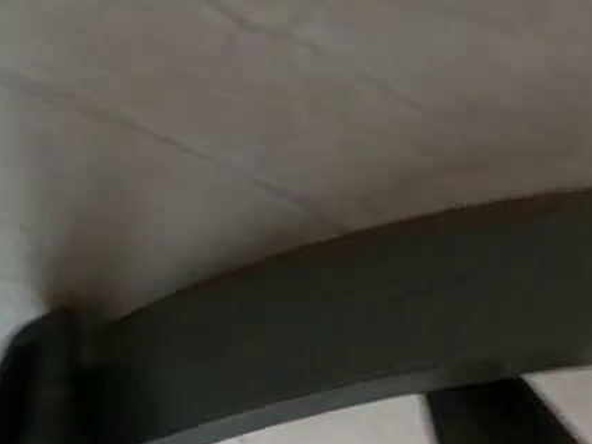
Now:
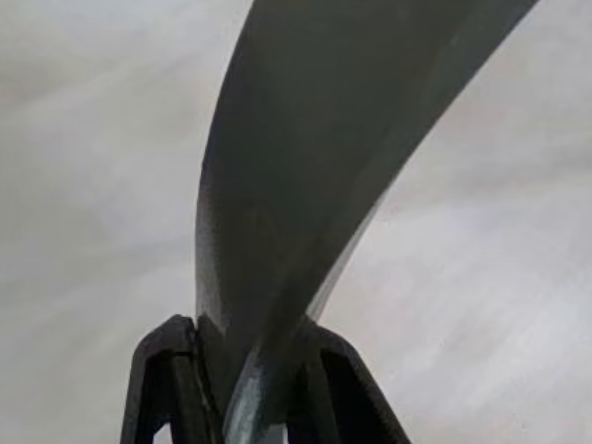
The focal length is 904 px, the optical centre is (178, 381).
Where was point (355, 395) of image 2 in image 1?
on the gripper
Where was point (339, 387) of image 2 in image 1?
on the gripper
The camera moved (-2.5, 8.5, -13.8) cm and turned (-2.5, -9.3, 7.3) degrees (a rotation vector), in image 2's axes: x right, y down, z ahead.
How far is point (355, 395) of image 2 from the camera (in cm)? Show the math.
In image 1: it moves with the camera, so can't triangulate
Depth ≈ 11.2 cm
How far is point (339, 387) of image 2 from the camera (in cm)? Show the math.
In image 1: it moves with the camera, so can't triangulate
Depth ≈ 11.4 cm
